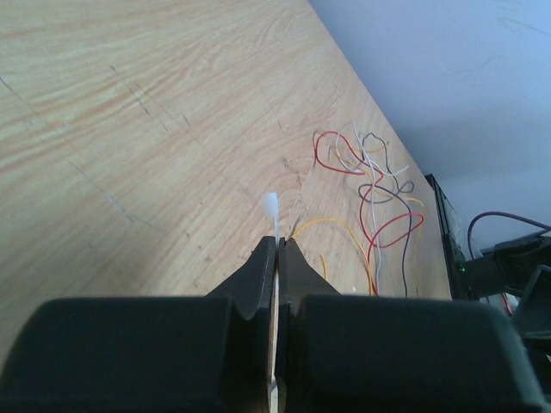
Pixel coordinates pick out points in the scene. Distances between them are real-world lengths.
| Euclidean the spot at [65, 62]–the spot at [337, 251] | 23.5 cm |
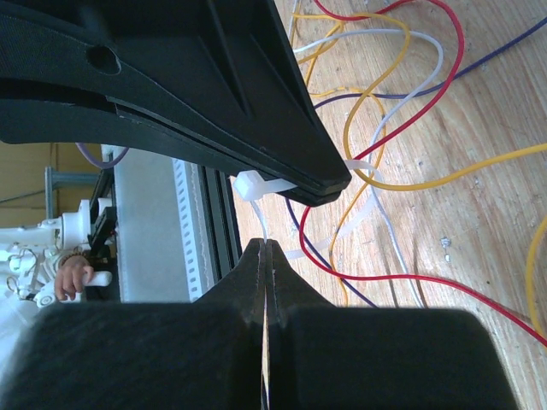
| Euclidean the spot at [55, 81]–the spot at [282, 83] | 7.3 cm |
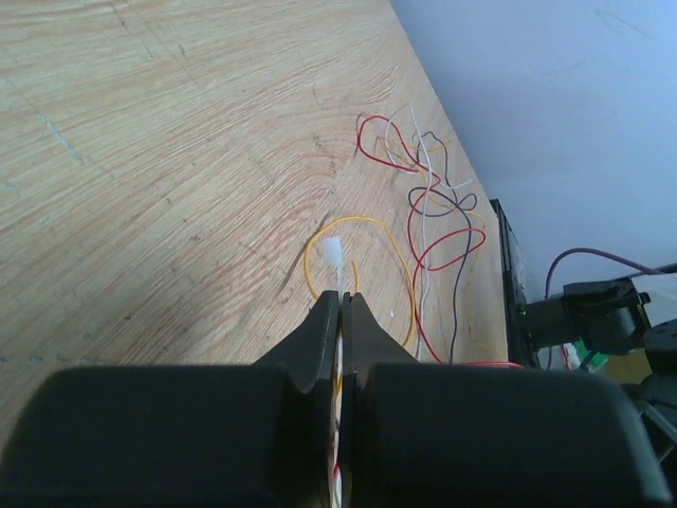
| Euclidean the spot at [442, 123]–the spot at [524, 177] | 25.3 cm |
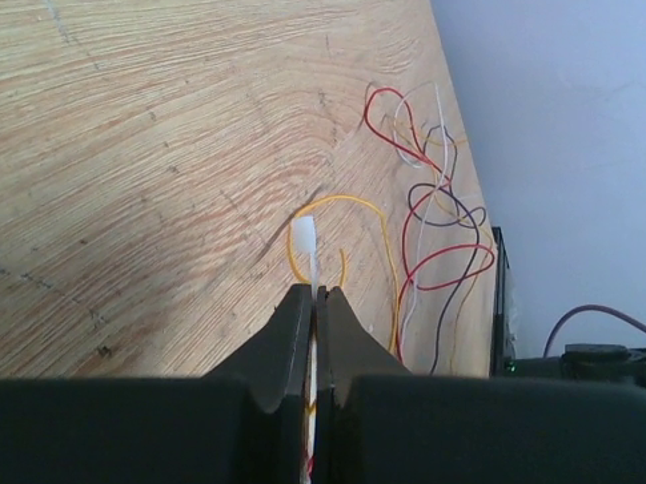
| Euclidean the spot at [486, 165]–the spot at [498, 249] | 12.9 cm |
